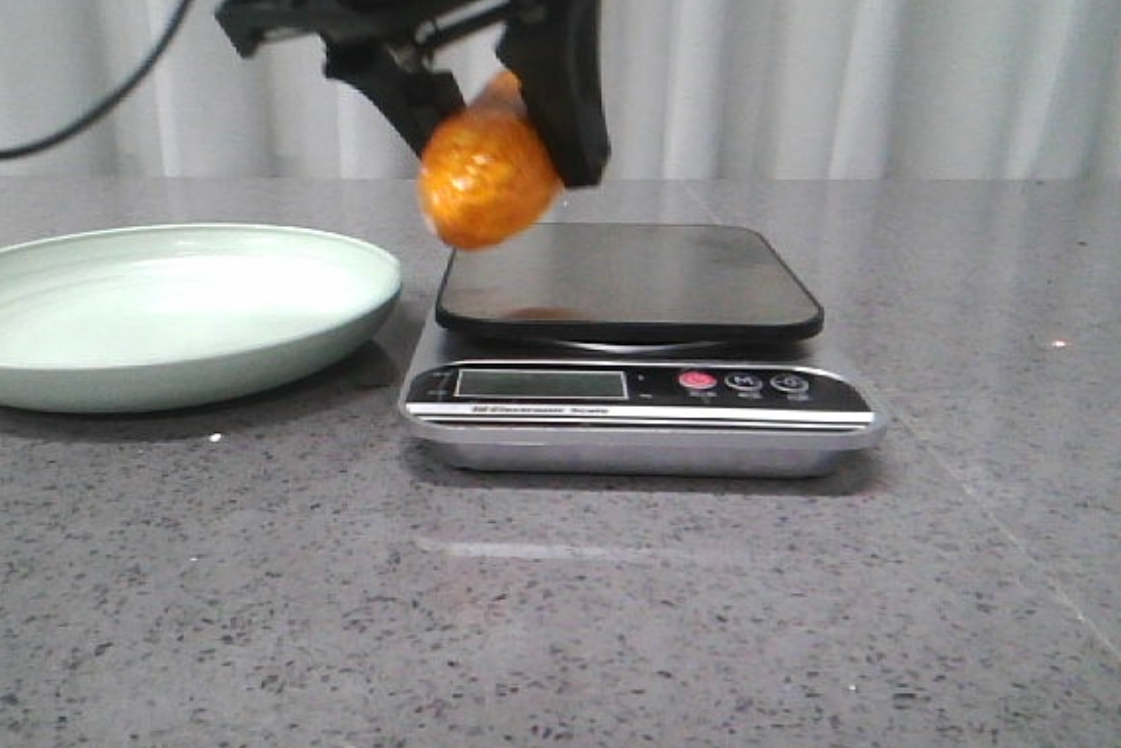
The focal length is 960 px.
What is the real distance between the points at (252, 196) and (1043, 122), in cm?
62.6
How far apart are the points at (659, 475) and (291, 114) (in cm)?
64.8
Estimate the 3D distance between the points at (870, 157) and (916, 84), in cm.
11.0
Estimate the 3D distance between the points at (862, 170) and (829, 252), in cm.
6.7
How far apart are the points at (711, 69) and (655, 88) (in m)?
0.07
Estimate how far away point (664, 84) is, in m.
0.77
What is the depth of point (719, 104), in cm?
74.8
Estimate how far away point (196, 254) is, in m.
0.48
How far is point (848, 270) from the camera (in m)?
0.78
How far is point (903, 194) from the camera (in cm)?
83.4
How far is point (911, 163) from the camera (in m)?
0.82
